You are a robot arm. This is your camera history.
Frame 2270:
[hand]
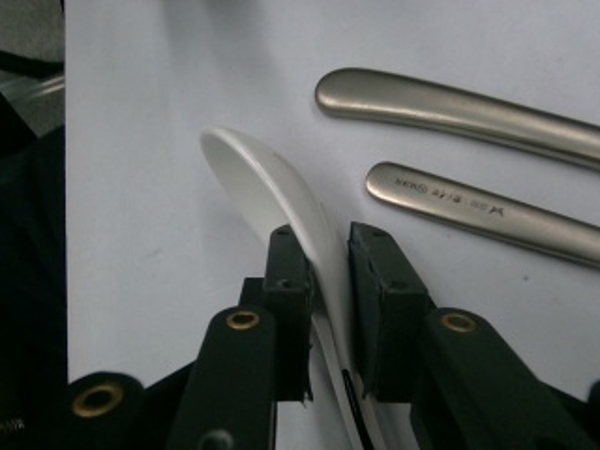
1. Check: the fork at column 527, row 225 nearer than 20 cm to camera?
Yes.
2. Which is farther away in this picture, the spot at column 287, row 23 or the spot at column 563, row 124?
The spot at column 287, row 23.
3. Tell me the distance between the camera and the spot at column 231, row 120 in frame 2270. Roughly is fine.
Approximately 14 cm.
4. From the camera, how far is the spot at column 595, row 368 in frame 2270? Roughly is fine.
Approximately 10 cm.
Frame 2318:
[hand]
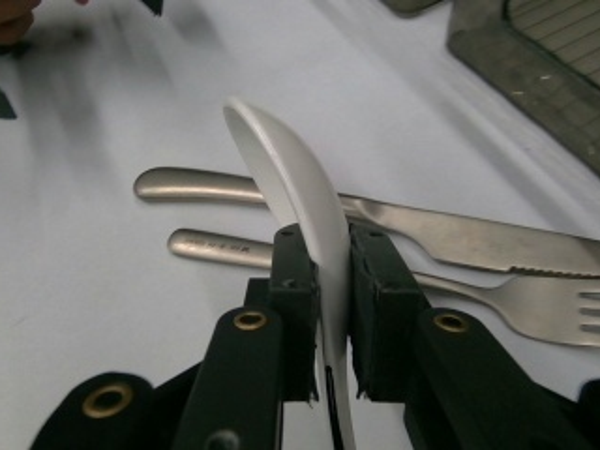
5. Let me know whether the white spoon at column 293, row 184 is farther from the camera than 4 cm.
Yes.
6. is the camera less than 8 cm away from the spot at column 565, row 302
No.
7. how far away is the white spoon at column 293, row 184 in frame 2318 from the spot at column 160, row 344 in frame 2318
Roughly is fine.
Approximately 9 cm.
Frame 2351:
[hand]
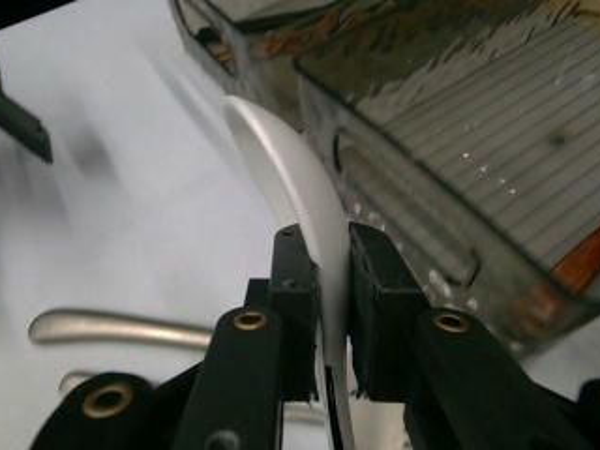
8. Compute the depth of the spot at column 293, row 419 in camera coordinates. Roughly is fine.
Approximately 17 cm.
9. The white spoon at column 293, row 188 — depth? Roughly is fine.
Approximately 10 cm.
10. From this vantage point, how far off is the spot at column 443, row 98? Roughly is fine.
Approximately 27 cm.
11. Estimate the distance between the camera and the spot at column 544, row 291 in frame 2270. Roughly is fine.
Approximately 10 cm.
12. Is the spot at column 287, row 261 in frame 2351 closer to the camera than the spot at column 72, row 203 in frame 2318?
Yes.
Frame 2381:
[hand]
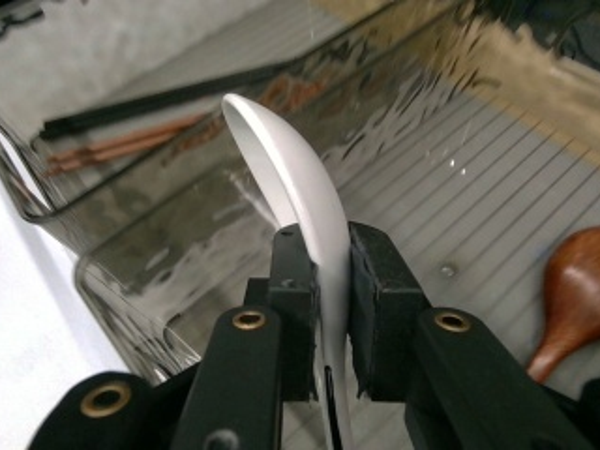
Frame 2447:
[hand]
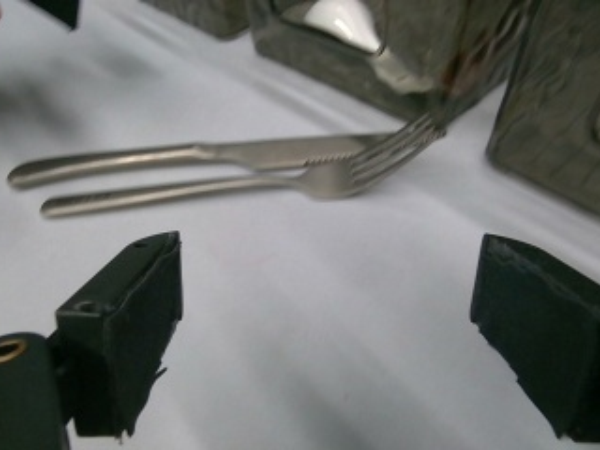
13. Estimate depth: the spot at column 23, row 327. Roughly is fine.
Approximately 16 cm.
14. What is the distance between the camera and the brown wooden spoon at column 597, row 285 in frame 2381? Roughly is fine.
Approximately 18 cm.
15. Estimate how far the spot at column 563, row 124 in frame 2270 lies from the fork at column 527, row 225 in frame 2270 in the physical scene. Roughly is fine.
Approximately 3 cm.
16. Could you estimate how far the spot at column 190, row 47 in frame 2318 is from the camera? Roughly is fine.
Approximately 24 cm.
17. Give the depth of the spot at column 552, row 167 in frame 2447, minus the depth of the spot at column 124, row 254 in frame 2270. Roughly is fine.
4 cm.
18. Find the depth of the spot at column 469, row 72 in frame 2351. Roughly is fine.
Approximately 28 cm.
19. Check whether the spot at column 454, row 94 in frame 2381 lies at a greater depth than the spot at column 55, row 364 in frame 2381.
Yes.
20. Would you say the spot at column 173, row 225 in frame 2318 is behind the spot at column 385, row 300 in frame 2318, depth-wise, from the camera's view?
Yes.
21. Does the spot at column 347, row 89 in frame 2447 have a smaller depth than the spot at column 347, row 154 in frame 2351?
No.
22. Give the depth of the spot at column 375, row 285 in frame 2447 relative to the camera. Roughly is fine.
Approximately 15 cm.
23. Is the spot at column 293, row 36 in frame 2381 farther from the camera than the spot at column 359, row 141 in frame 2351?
Yes.
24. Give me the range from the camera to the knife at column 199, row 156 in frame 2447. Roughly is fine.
Approximately 21 cm.
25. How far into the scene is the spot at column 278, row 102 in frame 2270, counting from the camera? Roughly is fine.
Approximately 14 cm.
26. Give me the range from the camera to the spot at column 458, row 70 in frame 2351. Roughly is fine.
Approximately 27 cm.
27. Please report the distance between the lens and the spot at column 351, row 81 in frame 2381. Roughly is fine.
Approximately 18 cm.
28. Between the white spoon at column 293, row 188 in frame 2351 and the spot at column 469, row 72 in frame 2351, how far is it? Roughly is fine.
Approximately 24 cm.
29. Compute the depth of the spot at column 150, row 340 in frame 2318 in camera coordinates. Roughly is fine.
Approximately 16 cm.
